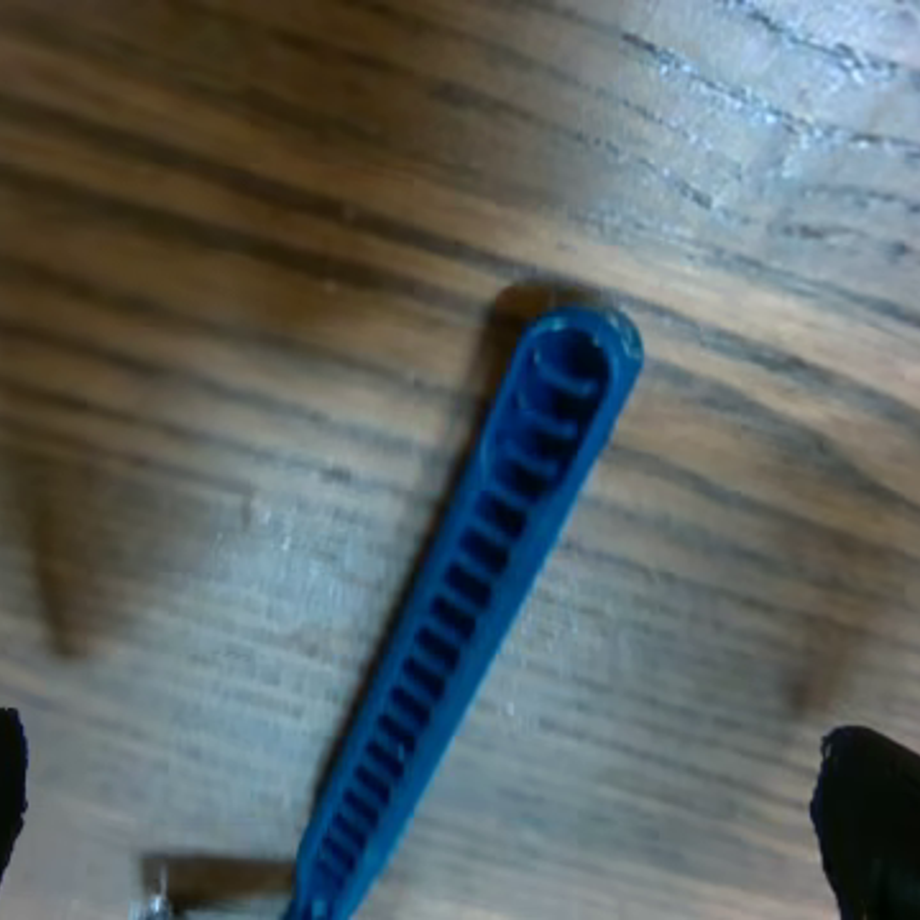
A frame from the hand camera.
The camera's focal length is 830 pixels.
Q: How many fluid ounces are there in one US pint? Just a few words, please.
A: 16 US fluid ounces
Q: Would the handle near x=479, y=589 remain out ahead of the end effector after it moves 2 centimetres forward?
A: No.
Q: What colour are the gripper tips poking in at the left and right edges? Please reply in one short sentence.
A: The gripper tips are black.
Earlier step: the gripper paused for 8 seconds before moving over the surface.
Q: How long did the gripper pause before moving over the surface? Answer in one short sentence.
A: It paused for 8 seconds.
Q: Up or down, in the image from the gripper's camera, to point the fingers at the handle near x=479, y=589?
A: Up.
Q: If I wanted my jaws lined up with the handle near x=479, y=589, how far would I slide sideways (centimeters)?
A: Right: 0.8 centimetres.
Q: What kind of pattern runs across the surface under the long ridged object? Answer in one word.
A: Woodgrain
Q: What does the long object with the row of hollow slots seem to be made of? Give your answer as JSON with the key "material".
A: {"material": "plastic"}
